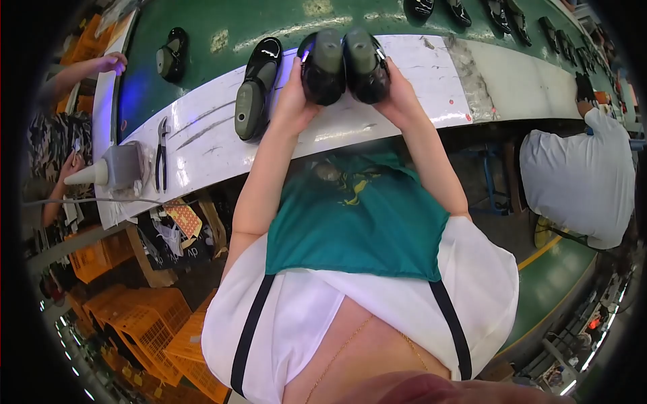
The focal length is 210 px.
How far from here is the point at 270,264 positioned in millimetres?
244

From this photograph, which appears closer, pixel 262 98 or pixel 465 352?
pixel 465 352

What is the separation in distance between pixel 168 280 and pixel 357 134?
3.310 feet

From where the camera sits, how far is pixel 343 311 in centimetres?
18.0

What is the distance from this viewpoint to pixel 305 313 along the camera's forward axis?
0.177 meters

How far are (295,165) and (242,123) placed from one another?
179 mm

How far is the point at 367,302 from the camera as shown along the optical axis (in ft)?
0.587

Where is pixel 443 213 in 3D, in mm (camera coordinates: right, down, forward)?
(162, 21, 286)

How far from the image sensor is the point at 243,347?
15.6cm

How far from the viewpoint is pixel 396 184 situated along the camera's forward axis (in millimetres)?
386

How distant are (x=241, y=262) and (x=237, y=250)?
55 millimetres

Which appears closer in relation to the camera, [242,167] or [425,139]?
[425,139]

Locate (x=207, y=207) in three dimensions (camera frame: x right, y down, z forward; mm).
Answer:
(-468, 30, 642)

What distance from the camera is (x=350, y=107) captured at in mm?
407

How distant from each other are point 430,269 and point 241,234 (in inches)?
11.80

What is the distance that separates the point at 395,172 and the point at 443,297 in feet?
1.048

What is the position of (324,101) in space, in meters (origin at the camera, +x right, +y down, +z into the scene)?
(-0.019, -0.142, 0.277)

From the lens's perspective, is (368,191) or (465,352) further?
(368,191)

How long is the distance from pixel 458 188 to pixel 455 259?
151 millimetres

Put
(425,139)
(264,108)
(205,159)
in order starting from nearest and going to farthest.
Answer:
(425,139)
(264,108)
(205,159)

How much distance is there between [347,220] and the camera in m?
0.303

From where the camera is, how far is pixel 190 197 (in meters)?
0.533

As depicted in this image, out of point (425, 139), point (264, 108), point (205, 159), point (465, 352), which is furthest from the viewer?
point (205, 159)
